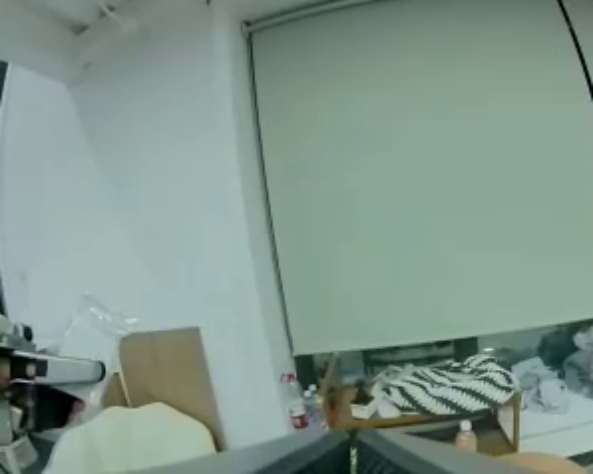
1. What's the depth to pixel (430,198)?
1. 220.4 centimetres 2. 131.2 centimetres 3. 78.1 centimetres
2.
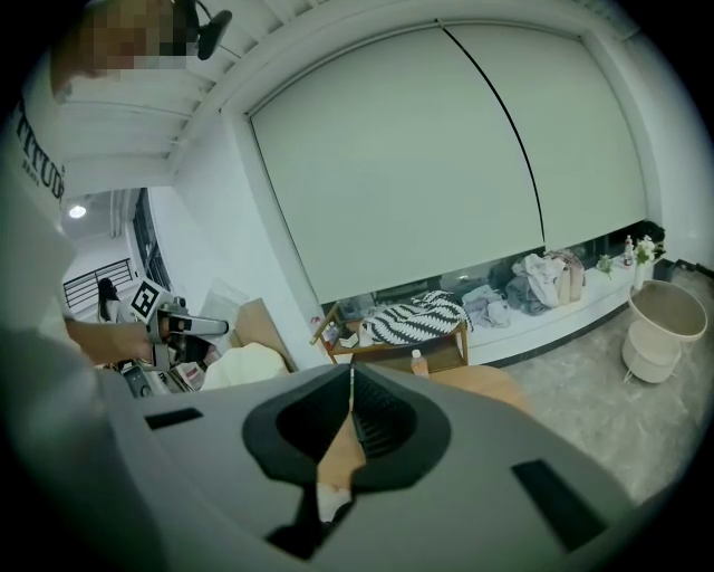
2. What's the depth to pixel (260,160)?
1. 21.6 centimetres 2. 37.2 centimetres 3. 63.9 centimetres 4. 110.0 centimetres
4.
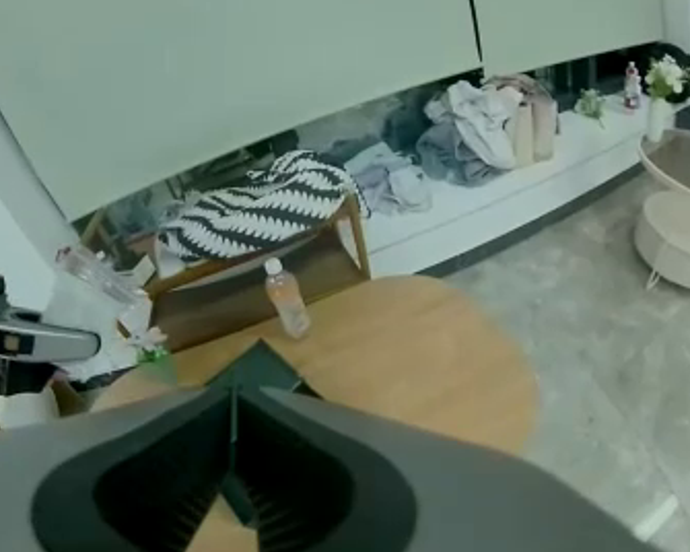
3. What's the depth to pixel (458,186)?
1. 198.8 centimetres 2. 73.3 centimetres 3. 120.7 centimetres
3.
